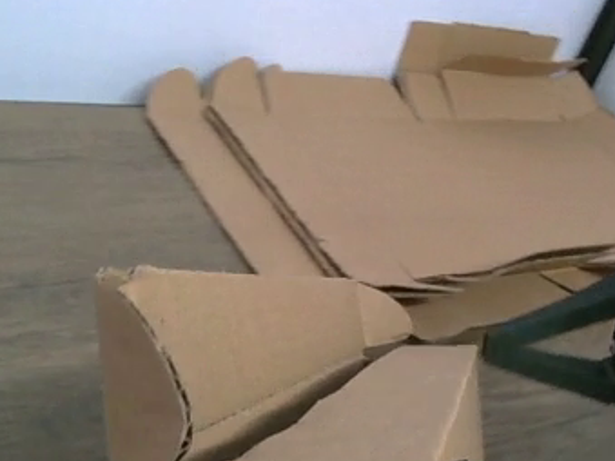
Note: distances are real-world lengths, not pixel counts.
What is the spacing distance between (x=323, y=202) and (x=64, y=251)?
203 millimetres

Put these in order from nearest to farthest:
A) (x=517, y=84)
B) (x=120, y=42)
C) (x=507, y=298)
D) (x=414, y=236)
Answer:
(x=507, y=298), (x=414, y=236), (x=120, y=42), (x=517, y=84)

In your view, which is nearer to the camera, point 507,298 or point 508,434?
point 508,434

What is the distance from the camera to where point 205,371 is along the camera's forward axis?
10.2 centimetres

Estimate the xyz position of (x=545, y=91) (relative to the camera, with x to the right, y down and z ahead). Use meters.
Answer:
(0.297, -0.173, 0.886)

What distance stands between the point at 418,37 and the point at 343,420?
0.72m

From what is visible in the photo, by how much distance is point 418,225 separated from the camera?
1.860 feet

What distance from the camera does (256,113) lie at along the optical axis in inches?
25.87

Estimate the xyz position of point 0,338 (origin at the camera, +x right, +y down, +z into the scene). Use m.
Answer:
(-0.156, 0.055, 0.362)

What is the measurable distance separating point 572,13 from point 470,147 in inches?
10.92

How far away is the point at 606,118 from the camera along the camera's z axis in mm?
884

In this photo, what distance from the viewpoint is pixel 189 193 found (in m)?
0.53

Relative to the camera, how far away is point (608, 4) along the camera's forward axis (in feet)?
2.90

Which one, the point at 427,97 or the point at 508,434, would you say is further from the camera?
the point at 427,97

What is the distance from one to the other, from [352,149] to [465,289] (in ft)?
0.69

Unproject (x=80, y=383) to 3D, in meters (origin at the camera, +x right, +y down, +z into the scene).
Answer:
(-0.113, 0.076, 0.352)

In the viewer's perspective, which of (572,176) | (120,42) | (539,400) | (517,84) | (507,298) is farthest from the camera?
(517,84)

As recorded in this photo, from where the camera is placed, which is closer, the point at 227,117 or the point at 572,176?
the point at 227,117

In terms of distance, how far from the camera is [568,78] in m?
0.91

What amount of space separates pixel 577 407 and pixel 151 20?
0.46 metres

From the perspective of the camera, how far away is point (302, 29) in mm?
702

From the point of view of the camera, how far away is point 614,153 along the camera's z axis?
833 millimetres

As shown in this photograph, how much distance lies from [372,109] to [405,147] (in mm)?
70
